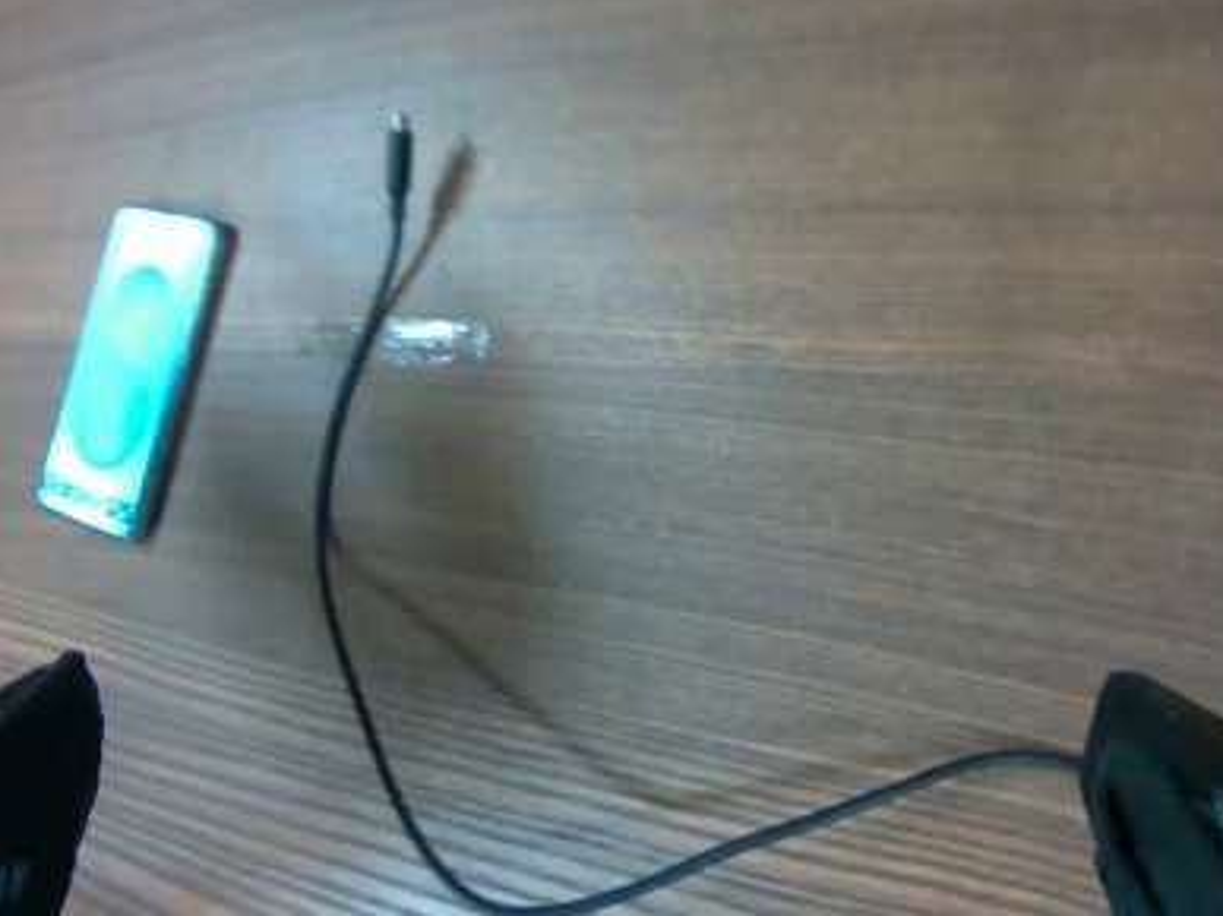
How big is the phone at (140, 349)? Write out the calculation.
True span ≈ 14.3 cm
Edges: (91, 525), (179, 212)
Span in pixels = √((179 - 91)² + (525 - 212)²) = 325 px
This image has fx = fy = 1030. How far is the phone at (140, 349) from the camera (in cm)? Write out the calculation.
Distance = focal length × true span / span in pixels = 1030 × 14.3 / 325 = 45.3 cm
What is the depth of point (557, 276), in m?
0.38
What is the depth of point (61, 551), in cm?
46.3
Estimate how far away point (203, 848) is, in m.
0.40
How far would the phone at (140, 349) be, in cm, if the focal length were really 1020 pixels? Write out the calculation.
Distance = focal length × true span / span in pixels = 1020 × 14.3 / 325 = 44.9 cm
